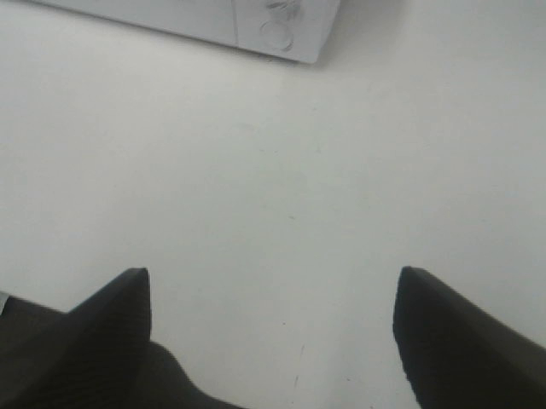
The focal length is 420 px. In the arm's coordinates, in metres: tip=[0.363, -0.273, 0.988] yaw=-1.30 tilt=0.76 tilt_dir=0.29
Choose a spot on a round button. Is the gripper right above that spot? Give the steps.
Round button: at (277, 36)
Spot straight below the gripper: (272, 344)
Offset right in the picture ≈ 0.007 m
Offset up in the picture ≈ 0.307 m
Picture right, in the arm's axes = (cos(yaw), sin(yaw)) = (cos(-1.30), sin(-1.30)) = (0.267, -0.964)
Picture up, in the arm's axes = (-sin(yaw), cos(yaw)) = (0.964, 0.267)
Move = offset right × picture right + offset up × picture up = 0.007 × (0.267, -0.964) + 0.307 × (0.964, 0.267) = (0.298, 0.075) m
Target = tip + move = (0.363, -0.273) + (0.298, 0.075) = (0.661, -0.198) m
Length of the move = √(0.298² + 0.075²) = 0.307 m
Lined up (within 0.02 m)? 0.307 ≥ 0.02, so no
